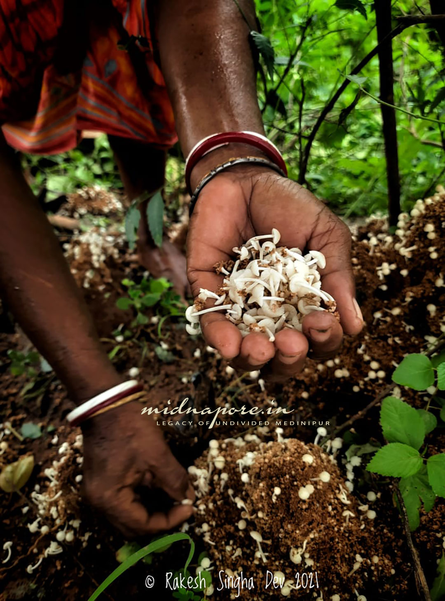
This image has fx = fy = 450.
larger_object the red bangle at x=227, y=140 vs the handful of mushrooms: handful of mushrooms
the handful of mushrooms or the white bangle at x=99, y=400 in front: handful of mushrooms
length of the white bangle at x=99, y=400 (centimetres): 6.1
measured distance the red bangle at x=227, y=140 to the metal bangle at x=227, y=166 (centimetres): 2.3
